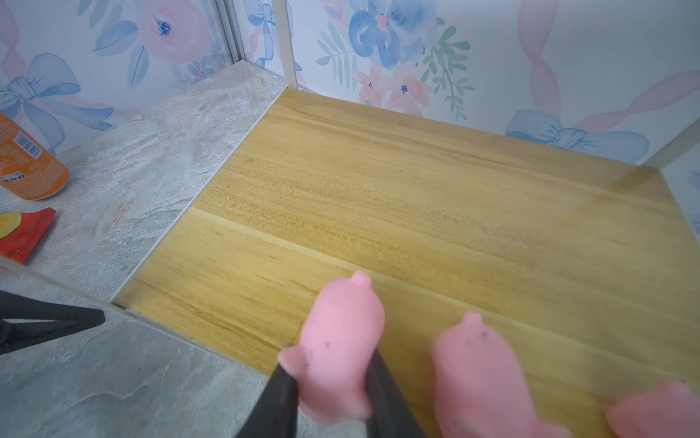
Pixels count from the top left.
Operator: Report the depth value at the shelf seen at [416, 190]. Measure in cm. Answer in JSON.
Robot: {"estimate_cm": 16.0}
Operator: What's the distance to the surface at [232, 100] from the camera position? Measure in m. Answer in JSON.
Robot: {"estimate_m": 0.508}
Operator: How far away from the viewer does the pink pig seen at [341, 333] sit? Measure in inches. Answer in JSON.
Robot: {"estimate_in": 3.2}
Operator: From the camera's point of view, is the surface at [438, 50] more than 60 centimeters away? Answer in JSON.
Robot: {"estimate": false}
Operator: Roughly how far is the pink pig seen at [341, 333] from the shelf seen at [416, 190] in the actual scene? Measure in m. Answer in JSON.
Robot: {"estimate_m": 0.109}
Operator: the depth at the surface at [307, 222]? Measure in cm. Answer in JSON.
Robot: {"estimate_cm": 14.7}
